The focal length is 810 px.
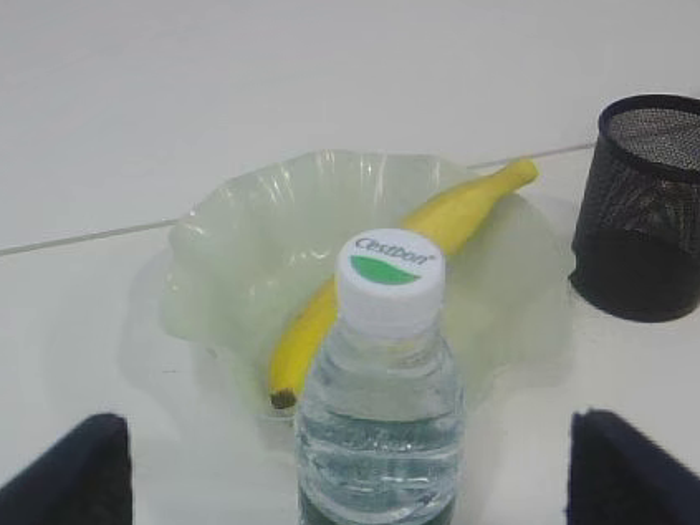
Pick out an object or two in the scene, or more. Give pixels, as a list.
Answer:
- water bottle (379,449)

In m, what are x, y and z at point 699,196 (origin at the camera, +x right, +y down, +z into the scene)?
(0.177, -0.034, 0.418)

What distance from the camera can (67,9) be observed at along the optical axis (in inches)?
31.47

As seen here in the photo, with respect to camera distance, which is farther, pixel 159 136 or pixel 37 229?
pixel 159 136

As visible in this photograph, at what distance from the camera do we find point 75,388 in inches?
16.77

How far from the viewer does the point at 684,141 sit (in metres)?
0.474

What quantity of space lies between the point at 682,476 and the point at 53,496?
7.3cm

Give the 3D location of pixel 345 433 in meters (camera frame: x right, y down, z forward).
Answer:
(-0.002, 0.054, 0.256)

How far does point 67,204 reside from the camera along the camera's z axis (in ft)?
1.806

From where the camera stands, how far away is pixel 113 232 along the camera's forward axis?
0.530 m

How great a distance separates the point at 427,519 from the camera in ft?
0.913

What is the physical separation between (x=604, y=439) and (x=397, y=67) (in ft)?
2.087

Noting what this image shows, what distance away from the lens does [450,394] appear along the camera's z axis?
0.866 ft

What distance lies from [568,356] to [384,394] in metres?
0.228

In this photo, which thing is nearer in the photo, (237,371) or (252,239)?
(237,371)

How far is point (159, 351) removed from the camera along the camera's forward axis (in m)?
0.447

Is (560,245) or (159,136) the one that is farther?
(159,136)

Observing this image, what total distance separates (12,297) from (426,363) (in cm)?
31.8
